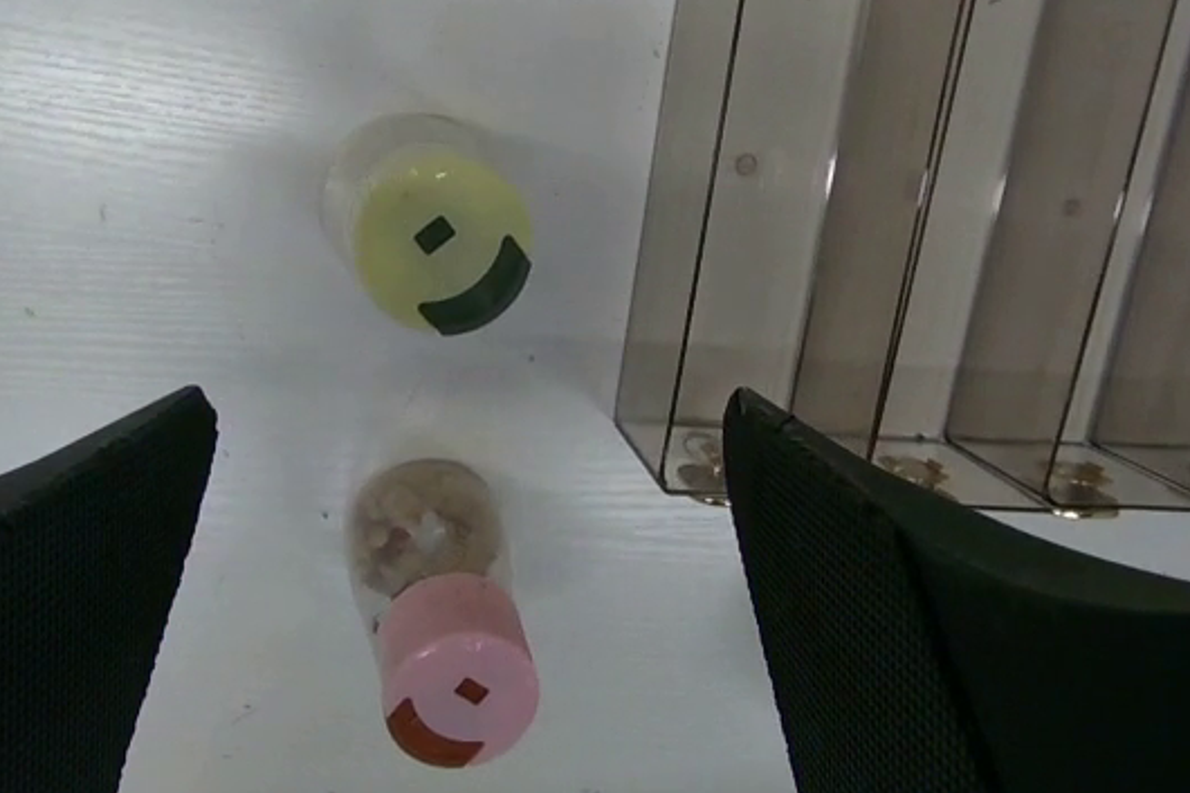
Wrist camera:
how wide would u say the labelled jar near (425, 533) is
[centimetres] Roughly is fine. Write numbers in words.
Five centimetres.

